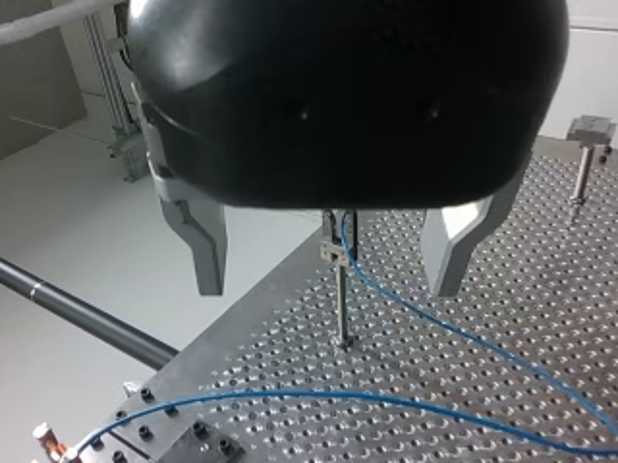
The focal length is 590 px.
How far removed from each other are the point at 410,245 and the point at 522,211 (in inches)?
6.18

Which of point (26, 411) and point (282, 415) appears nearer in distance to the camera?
point (282, 415)

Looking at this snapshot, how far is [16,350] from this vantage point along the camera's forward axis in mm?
1636

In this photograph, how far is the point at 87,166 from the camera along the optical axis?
2.46 metres

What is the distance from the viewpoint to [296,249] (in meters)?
0.71

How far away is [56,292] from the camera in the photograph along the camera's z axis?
710 mm

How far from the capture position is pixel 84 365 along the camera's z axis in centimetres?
156.4

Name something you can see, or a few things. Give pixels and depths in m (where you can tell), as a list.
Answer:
- blue cable [439,323]
- clip [340,253]: 0.504 m

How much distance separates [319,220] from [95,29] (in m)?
0.99

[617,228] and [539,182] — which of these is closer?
[617,228]

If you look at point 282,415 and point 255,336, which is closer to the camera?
point 282,415

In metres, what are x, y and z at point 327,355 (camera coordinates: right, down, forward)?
(0.018, 0.121, 0.566)

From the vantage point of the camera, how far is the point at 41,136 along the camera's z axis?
2688 millimetres

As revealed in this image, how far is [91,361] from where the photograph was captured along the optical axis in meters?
1.58

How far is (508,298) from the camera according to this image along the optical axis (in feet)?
2.02

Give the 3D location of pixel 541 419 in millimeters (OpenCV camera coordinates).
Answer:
(193, 156, 493)

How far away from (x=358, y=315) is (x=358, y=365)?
6.9cm

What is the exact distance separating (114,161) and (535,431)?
2.28 meters
